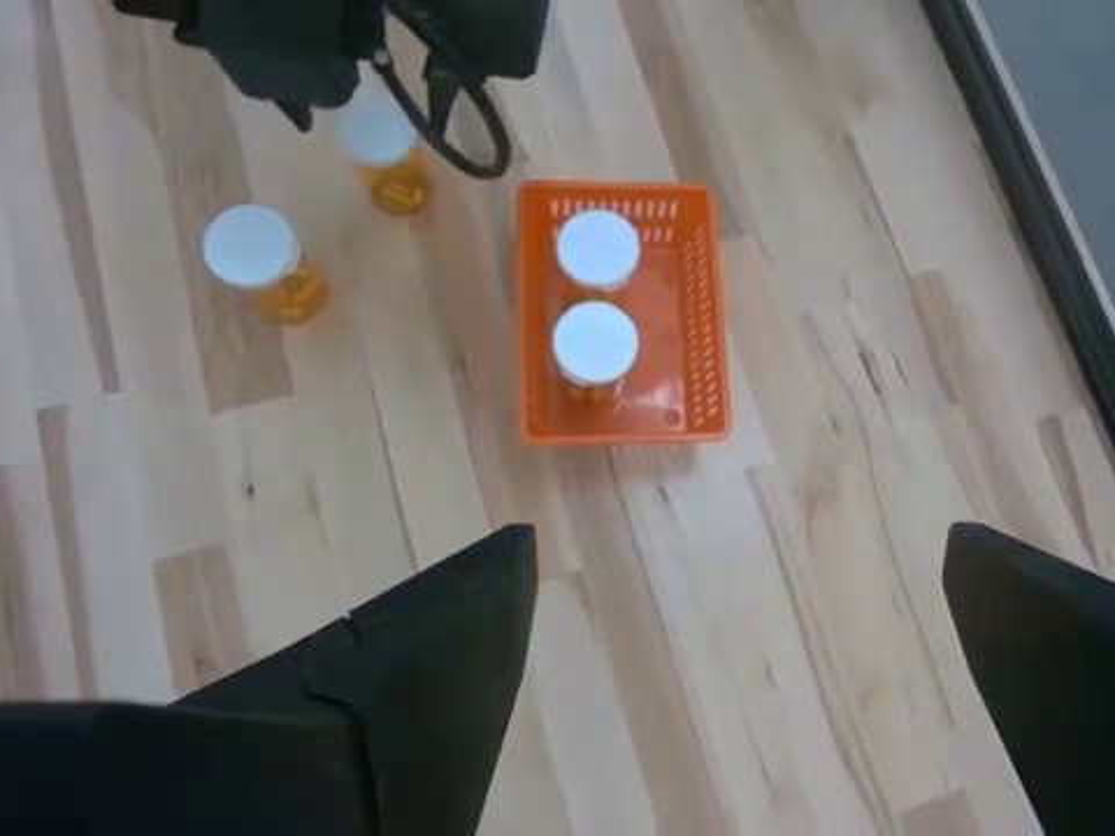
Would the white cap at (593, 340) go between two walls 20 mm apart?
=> No
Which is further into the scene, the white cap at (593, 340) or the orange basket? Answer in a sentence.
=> It would be the orange basket.
